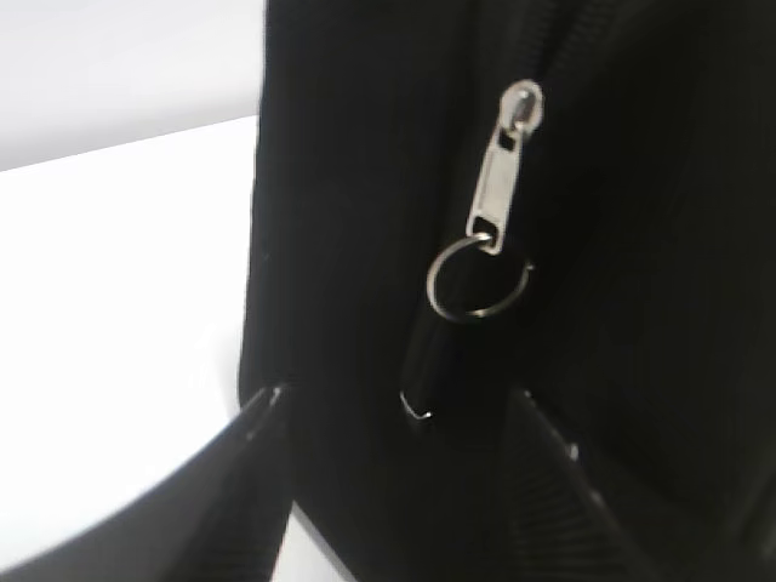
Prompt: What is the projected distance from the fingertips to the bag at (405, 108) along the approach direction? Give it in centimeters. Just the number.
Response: 2.1

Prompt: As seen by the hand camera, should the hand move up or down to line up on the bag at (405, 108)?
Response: up

